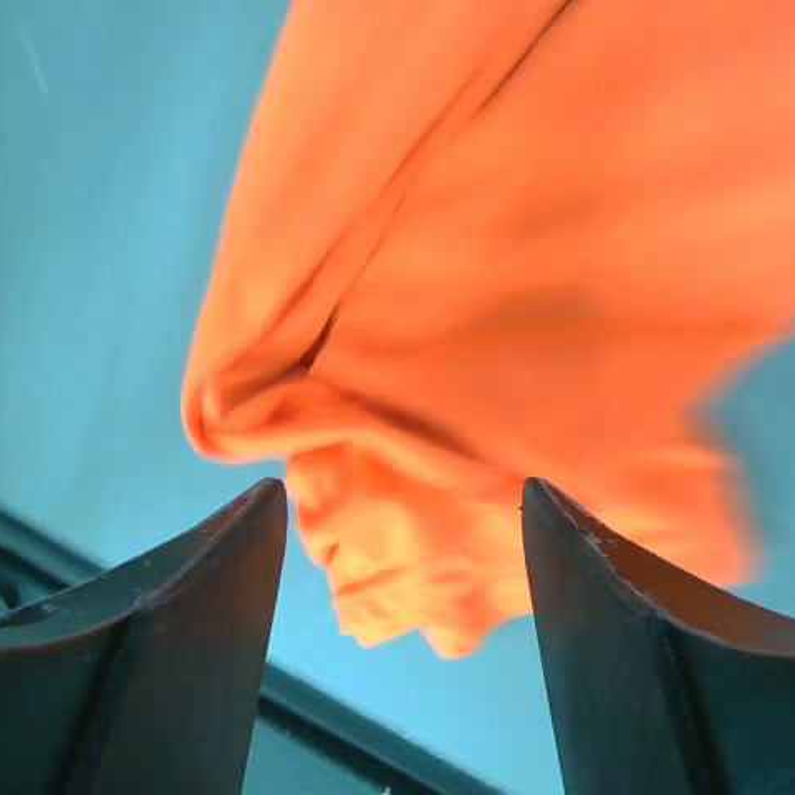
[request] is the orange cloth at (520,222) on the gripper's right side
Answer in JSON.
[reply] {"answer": true}
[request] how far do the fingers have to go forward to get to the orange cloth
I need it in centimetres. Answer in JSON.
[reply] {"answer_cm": 9.7}
